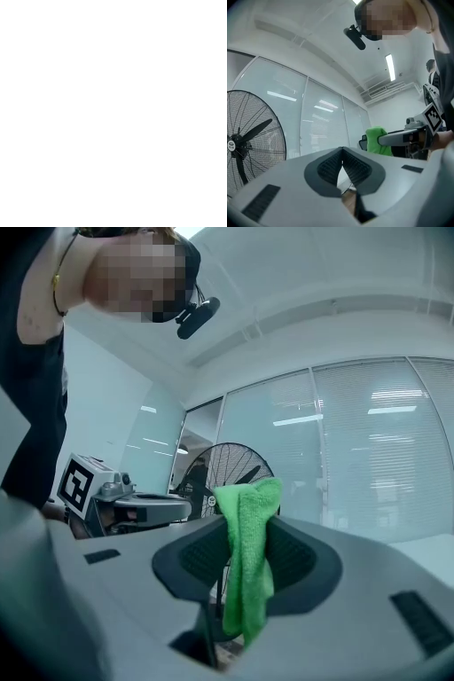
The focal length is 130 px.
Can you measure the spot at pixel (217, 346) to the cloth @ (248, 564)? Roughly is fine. 2.8 m
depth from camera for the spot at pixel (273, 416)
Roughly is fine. 1.2 m
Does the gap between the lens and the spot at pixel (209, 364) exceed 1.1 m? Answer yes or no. yes
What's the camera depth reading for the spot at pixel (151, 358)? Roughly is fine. 1.9 m
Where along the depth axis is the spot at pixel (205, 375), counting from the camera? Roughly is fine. 2.3 m
